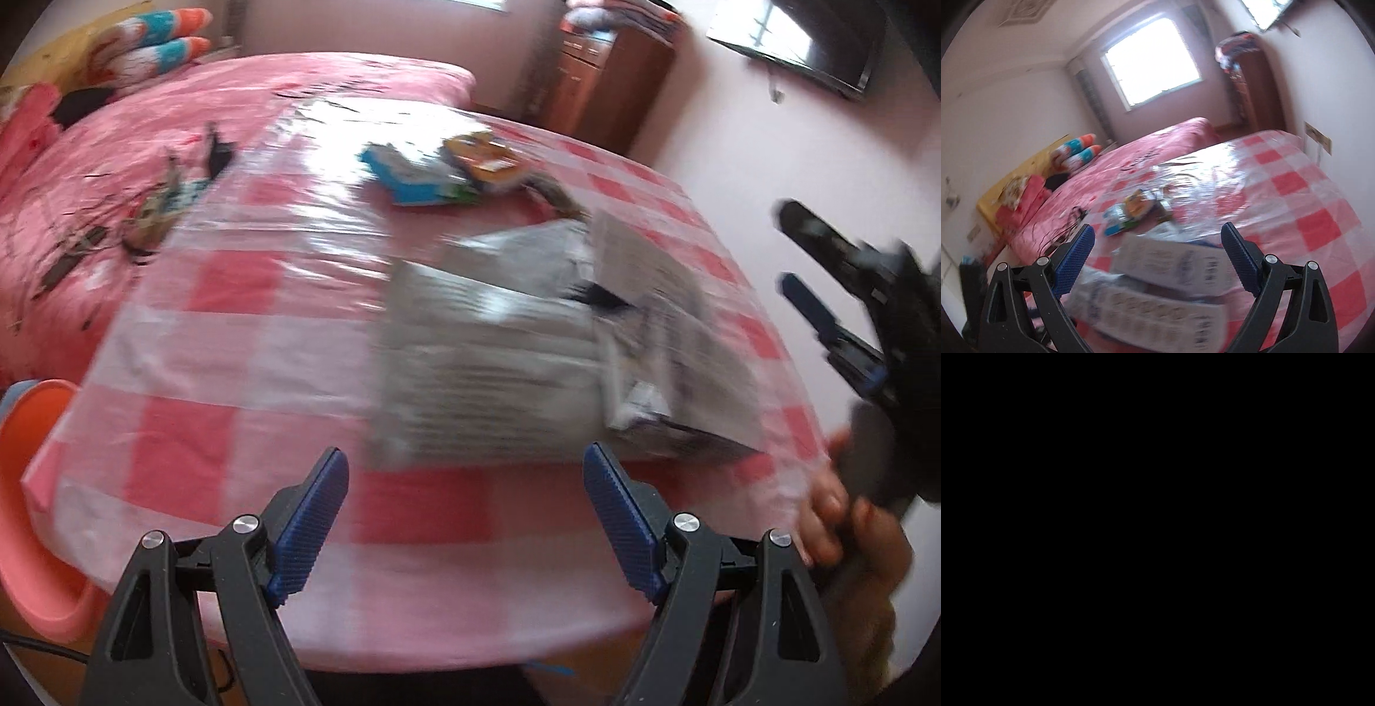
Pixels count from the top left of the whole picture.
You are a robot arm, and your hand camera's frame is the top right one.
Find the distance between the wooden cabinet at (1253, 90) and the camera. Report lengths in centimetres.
116.7 centimetres

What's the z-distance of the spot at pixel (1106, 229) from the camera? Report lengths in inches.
13.0 inches

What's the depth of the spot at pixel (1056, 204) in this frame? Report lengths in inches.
48.7 inches

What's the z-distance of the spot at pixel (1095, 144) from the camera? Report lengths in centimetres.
236.5 centimetres

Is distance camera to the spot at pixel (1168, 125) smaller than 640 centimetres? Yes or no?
yes

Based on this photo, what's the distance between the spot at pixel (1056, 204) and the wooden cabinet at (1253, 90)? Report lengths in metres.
2.011 metres

